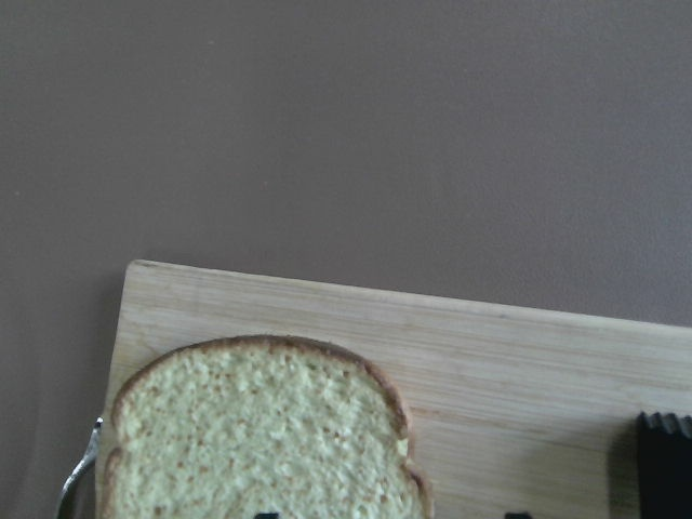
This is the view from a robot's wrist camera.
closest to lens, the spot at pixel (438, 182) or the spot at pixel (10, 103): The spot at pixel (438, 182).
